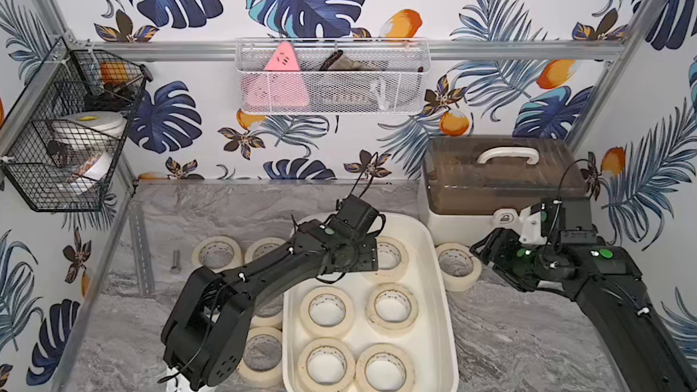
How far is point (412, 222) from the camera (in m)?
1.047
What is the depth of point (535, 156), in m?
0.949
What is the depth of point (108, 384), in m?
0.882
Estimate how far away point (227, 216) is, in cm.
115.9
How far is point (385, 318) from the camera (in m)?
0.948
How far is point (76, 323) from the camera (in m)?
1.013
